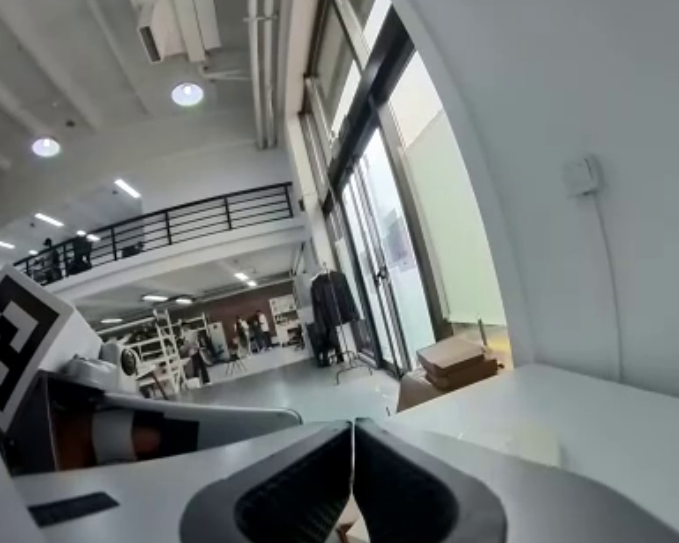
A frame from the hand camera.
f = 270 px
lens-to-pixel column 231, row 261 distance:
16.6 ft.
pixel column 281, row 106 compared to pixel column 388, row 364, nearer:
Pixel column 388, row 364.
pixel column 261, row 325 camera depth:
16.2 ft.
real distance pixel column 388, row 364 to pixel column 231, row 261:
11.9 ft.
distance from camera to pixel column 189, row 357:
15.3 ft.
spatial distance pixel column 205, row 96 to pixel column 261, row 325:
14.8 ft.
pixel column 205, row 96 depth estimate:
14.0 ft.
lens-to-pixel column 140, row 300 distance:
15.9 ft.
